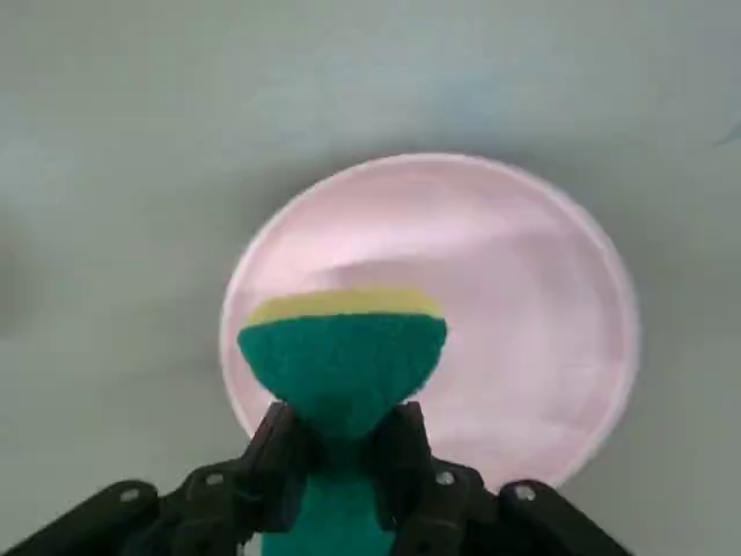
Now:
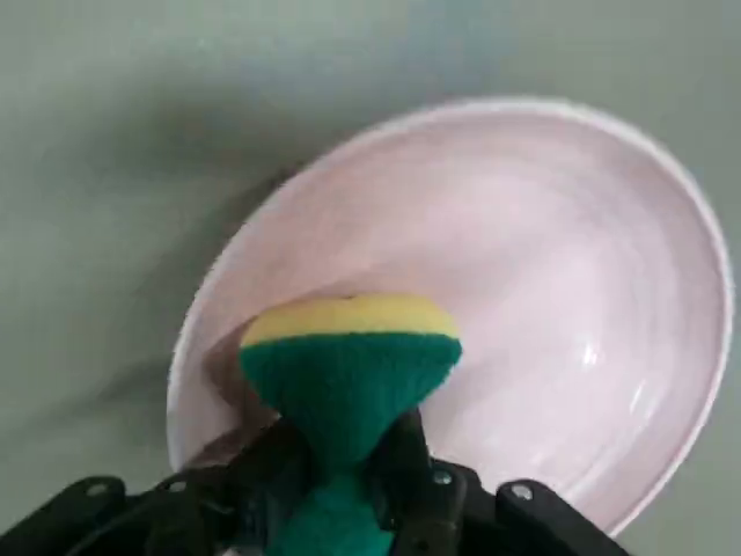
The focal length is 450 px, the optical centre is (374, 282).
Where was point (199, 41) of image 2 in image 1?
[299, 91]
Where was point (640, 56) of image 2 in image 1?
[593, 150]
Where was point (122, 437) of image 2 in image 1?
[194, 318]
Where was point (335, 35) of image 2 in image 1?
[379, 101]
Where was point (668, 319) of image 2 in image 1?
[588, 349]
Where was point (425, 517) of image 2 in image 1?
on the gripper
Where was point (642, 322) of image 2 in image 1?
[568, 347]
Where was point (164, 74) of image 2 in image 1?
[276, 106]
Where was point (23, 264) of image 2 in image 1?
[173, 196]
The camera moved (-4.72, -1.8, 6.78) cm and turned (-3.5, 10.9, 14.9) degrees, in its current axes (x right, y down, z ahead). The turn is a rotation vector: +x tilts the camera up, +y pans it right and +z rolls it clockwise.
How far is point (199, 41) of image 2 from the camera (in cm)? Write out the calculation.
In image 1: (299, 91)
Lens distortion: small
Corrected for the turn = (299, 91) rotated by (3.5, -10.9, -14.9) degrees = (148, 84)
Shift in x = 148 - 199 = -51 px
Pixels from centre = 148 - 374 = -226 px
Depth = (focal length * move right - pixels from centre * move ahead) / shift = (450 * (-4.72) - (-226) * 6.78) / (-51) = (-2124 - (-1532.28)) / (-51) = -591.72 / (-51) = 11.6 cm
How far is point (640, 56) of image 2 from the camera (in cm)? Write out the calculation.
In image 1: (593, 150)
Lens distortion: small
Corrected for the turn = (593, 150) rotated by (3.5, -10.9, -14.9) degrees = (458, 90)
Shift in x = 458 - 640 = -182 px
Pixels from centre = 458 - 374 = 84 px
Depth = (focal length * move right - pixels from centre * move ahead) / shift = (450 * (-4.72) - 84 * 6.78) / (-182) = (-2124 - 569.52) / (-182) = -2693.52 / (-182) = 14.8 cm
